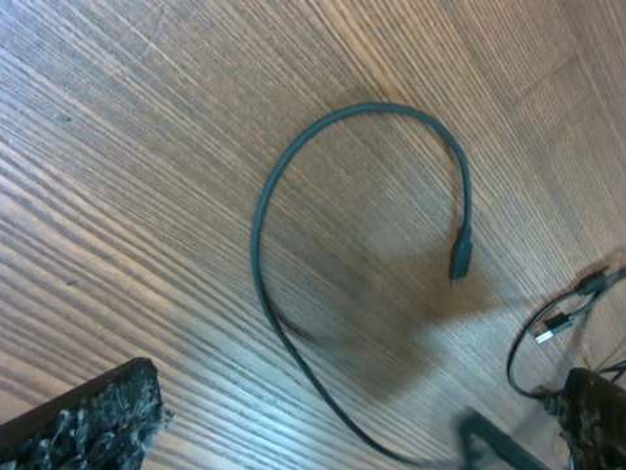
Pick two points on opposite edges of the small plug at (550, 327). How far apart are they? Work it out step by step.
Real size ≈ 3.3 cm
Edge pixels: (535, 336), (570, 316)
Size in pixels = √((570 − 535)² + (336 − 316)²) = 40 px
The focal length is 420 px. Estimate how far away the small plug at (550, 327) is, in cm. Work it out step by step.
Depth = focal length × real size / size in pixels = 420 × 3.3 / 40 = 34.6 cm
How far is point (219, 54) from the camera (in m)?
0.17
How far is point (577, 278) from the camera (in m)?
0.31
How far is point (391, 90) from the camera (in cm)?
20.2
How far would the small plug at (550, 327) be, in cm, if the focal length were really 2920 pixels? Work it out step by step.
Depth = focal length × real size / size in pixels = 2920 × 3.3 / 40 = 240.9 cm
